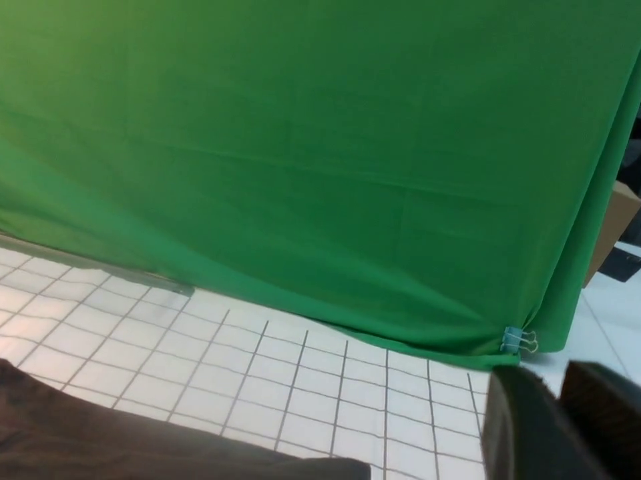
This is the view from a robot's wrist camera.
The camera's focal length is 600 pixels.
**Question:** distance from camera to the spot at pixel (x=477, y=126), in centimeters?
**Answer:** About 62.6 centimeters

**Question:** Depth ordering question: the spot at pixel (x=281, y=442) in front of the spot at pixel (x=563, y=293) relative to the camera? Reply YES or NO.
**Answer:** YES

**Question:** Range to the spot at pixel (x=396, y=301), in centimeters?
**Answer:** About 70.9 centimeters

**Question:** depth of the spot at pixel (x=519, y=213)
[centimeters]
**Answer:** About 65.2 centimeters

**Question:** distance from camera to the spot at pixel (x=360, y=345), in centimeters?
**Answer:** About 70.2 centimeters

